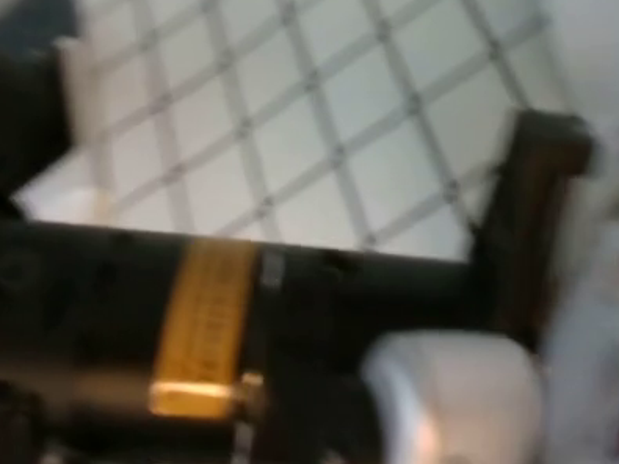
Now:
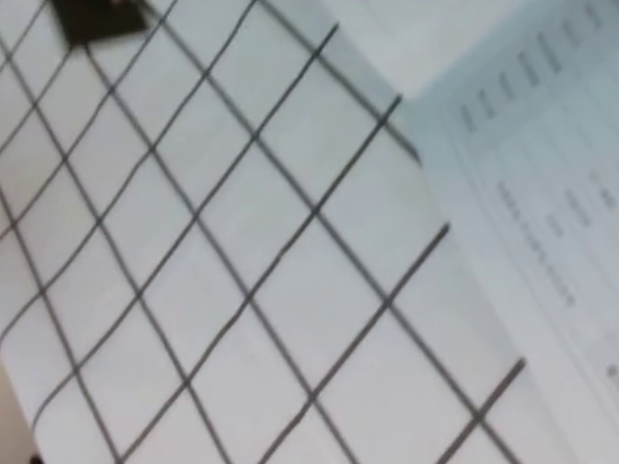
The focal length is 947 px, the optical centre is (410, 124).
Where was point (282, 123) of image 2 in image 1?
[448, 102]
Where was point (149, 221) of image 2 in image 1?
[298, 146]
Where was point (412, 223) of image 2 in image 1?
hidden
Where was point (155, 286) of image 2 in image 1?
[292, 205]
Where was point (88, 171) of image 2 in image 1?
[246, 79]
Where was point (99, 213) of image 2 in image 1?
[249, 121]
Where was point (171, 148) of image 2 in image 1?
[333, 86]
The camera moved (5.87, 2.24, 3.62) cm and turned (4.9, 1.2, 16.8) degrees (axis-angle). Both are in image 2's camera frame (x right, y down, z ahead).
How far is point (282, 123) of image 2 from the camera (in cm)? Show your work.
Same point in image 1: (448, 102)
Lens distortion: small
With the camera's turn undone = (448, 102) rotated by (-4.9, -1.2, -16.8) degrees = (432, 175)
Shift in x = 432 - 282 = 150 px
Pixels from centre = 432 - 410 = 22 px
Depth = (focal length × move right - pixels from centre × move ahead) / shift = (947 × 5.87 - 22 × 3.62) / 150 = (5558.89 - 79.64) / 150 = 5479.25 / 150 = 36.5 cm
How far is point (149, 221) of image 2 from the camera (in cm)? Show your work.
Same point in image 1: (298, 146)
Lens distortion: small
With the camera's turn undone = (298, 146) rotated by (-4.9, -1.2, -16.8) degrees = (300, 261)
Shift in x = 300 - 149 = 151 px
Pixels from centre = 300 - 410 = -110 px
Depth = (focal length × move right - pixels from centre × move ahead) / shift = (947 × 5.87 - (-110) × 3.62) / 151 = (5558.89 - (-398.2)) / 151 = 5957.09 / 151 = 39.5 cm
